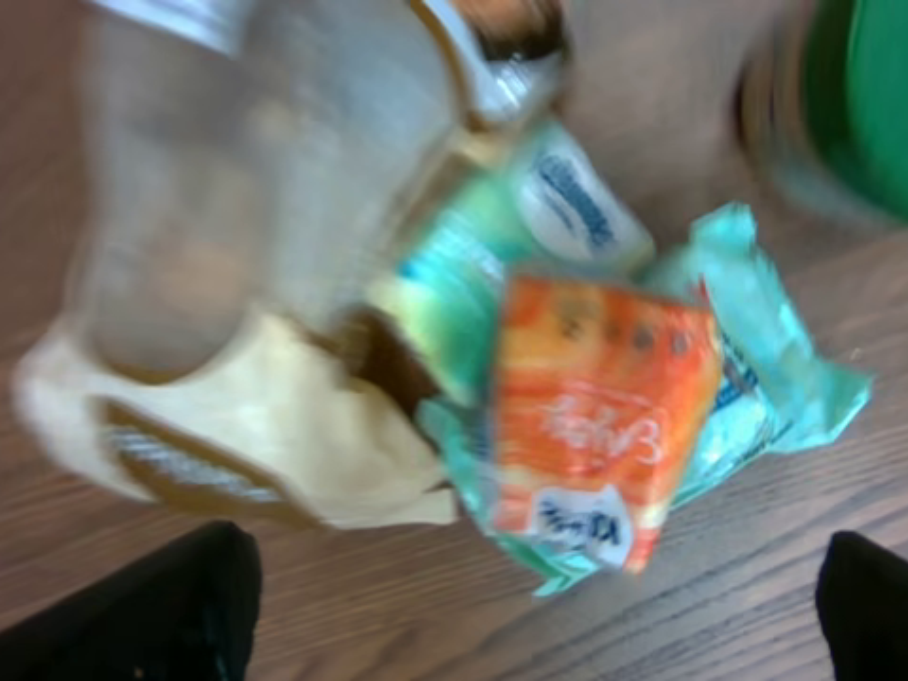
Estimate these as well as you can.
the orange packet at (610, 350) L/R of the gripper: right
wrist frame vert delta from the tool axis to the orange packet at (610, 350): up 7 millimetres
the orange packet at (610, 350) along-axis distance ahead of gripper: 57 millimetres
